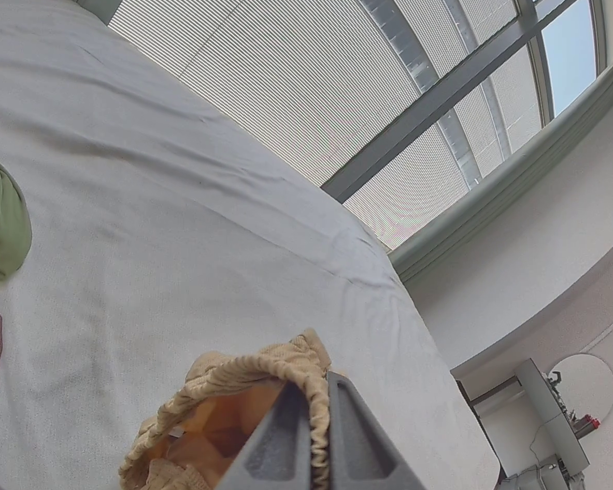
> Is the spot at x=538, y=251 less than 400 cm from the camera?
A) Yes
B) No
A
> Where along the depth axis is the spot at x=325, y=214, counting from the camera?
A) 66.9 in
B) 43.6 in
B
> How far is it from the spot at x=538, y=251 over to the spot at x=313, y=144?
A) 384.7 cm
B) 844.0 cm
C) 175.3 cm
C
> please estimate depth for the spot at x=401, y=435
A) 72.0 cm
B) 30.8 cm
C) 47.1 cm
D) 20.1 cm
C
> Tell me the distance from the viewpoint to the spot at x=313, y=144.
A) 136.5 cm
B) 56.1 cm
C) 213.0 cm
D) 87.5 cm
A
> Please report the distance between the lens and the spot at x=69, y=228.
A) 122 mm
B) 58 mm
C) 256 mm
C
